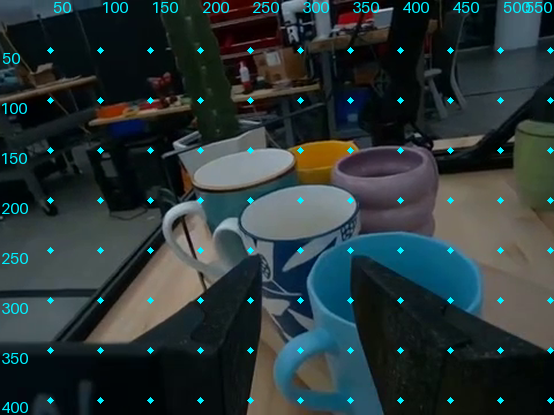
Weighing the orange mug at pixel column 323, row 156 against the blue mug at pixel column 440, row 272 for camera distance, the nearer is the blue mug.
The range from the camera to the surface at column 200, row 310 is 0.07 meters.
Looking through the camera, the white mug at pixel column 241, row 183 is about 0.29 meters away.
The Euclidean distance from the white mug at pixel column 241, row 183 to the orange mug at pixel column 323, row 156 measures 0.12 meters.
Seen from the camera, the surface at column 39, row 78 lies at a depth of 3.42 meters.
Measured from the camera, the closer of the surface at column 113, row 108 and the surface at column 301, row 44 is the surface at column 301, row 44.
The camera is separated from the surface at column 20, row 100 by 3.04 meters.
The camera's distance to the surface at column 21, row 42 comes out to 3.85 meters.
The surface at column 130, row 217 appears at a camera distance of 2.72 meters.
